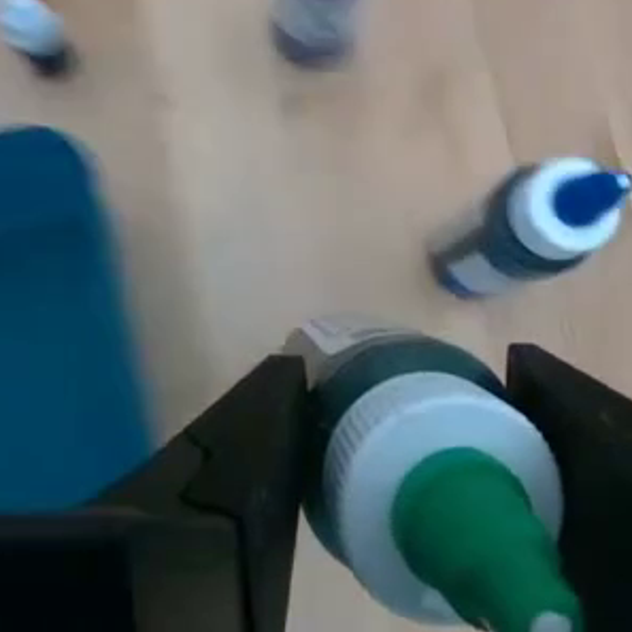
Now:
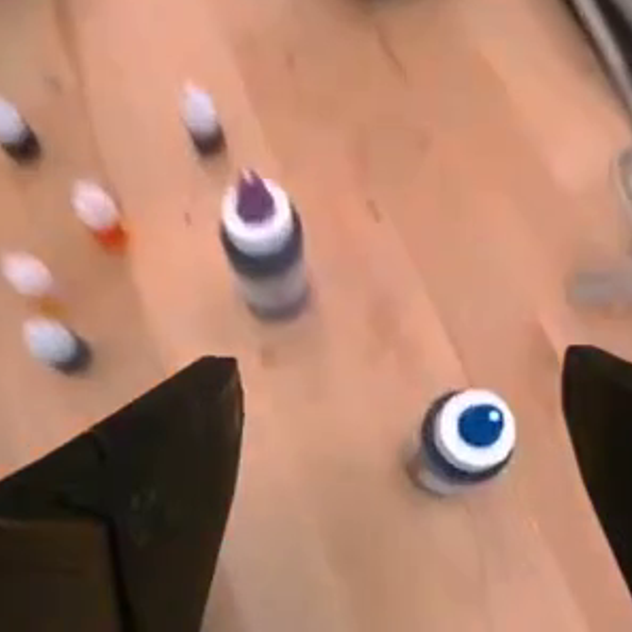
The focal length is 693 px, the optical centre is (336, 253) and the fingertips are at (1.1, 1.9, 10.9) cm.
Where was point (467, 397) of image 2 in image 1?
[571, 166]
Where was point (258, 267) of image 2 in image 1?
out of view
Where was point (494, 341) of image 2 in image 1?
[557, 142]
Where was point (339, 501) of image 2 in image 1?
[351, 280]
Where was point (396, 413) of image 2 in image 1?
[430, 200]
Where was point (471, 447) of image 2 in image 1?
[564, 226]
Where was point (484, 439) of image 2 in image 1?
[583, 217]
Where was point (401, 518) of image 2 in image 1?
[417, 309]
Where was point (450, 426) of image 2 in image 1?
[541, 198]
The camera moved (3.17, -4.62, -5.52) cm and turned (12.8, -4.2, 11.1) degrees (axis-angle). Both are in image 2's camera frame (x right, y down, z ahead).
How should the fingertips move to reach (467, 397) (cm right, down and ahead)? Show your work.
Match in image 1: (571, 166)
Lens distortion: small
Corrected for the turn = (571, 166) rotated by (-12.8, 4.2, -11.1) degrees = (620, 271)
Disparity in x = 620 - 467 = 153 px
Pixels from centre = 620 - 336 = 284 px
Depth = (focal length · move right - pixels from centre · move ahead) / disparity = (693 · 3.17 - 284 · (-5.52)) / 153 = (2196.81 - (-1567.68)) / 153 = 3764.49 / 153 = 24.6 cm
Right of the camera = (x - centre x) · depth / focal length = (467 - 336) · 24.6 / 693 = 4.7 cm
Down from the camera = (y - centre y) · depth / focal length = (397 - 253) · 24.6 / 693 = 5.1 cm
From the fingertips = (right, down, depth) - fingertips = (4.7, 5.1, 24.6) - (1.1, 1.9, 10.9) = (3.6, 3.2, 13.7) cm
Is that point where the fingertips would close? no
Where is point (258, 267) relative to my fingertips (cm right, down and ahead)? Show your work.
Match in image 1: out of view, so can't triangulate
Depth by eye ≈ 28.9 cm
Right of the camera = (x - centre x) · depth / focal length = (258 - 336) · 28.9 / 693 = -3.3 cm
Down from the camera = (y - centre y) · depth / focal length = (267 - 253) · 28.9 / 693 = 0.6 cm
From the fingertips = (right, down, depth) - fingertips = (-3.3, 0.6, 28.9) - (1.1, 1.9, 10.9) = (-4.4, -1.3, 18.0) cm
Is that point where the fingertips would close? no
